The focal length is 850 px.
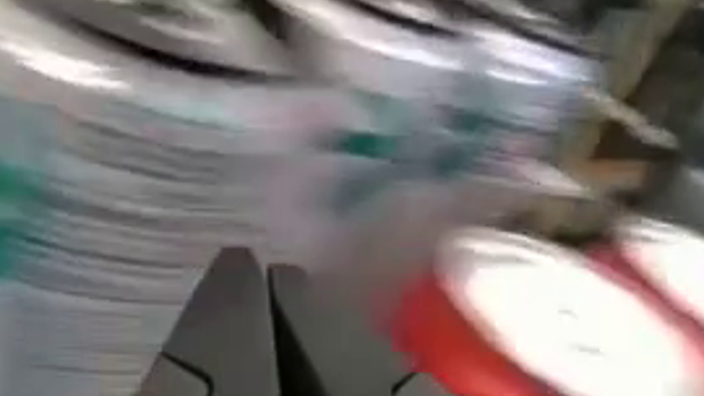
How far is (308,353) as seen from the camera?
0.261 feet

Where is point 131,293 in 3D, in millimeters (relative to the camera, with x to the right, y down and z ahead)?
(-39, 17, 146)

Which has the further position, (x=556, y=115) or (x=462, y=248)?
(x=556, y=115)

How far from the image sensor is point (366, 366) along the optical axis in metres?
0.077

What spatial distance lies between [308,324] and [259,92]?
62mm

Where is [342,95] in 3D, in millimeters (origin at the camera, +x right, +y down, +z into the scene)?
(-2, -20, 168)

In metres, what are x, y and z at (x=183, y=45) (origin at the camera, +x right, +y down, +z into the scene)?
(-0.027, -0.024, 0.129)

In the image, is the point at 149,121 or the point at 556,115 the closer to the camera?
the point at 149,121

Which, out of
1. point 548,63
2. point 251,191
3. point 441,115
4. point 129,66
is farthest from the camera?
point 548,63

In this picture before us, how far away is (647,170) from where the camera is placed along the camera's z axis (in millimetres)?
3018

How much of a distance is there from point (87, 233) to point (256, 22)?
0.049m

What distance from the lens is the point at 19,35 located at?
12.3 centimetres

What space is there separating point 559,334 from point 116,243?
81 millimetres

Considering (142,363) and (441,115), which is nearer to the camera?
(142,363)

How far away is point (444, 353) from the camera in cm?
15.7

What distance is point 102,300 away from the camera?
144 millimetres

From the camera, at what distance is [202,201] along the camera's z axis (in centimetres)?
14.2

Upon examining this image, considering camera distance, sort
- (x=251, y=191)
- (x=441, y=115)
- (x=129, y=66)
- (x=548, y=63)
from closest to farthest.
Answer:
1. (x=129, y=66)
2. (x=251, y=191)
3. (x=441, y=115)
4. (x=548, y=63)

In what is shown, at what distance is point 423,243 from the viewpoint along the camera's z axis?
232 millimetres

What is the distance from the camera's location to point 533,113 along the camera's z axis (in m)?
0.219

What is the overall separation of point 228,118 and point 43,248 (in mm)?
38

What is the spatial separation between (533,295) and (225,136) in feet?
0.228

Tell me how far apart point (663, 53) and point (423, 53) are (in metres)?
2.874
